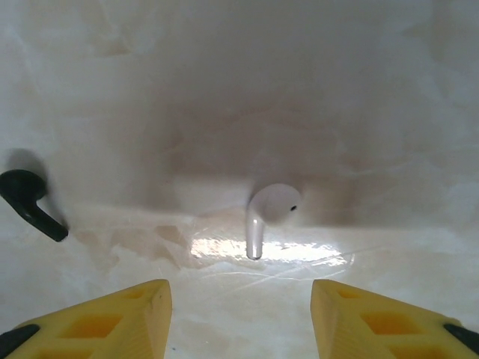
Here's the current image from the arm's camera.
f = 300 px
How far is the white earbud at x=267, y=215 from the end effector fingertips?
I estimate 32 mm.
